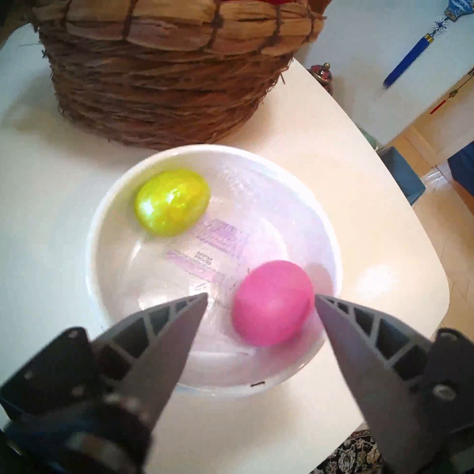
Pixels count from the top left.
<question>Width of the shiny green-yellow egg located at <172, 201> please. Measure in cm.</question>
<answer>4.4 centimetres.</answer>
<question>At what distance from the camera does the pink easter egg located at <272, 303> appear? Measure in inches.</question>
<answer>4.6 inches.</answer>
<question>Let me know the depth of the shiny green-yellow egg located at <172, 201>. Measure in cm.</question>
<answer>12.0 centimetres.</answer>
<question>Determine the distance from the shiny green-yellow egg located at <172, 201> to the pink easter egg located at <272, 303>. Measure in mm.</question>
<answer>73 millimetres.</answer>
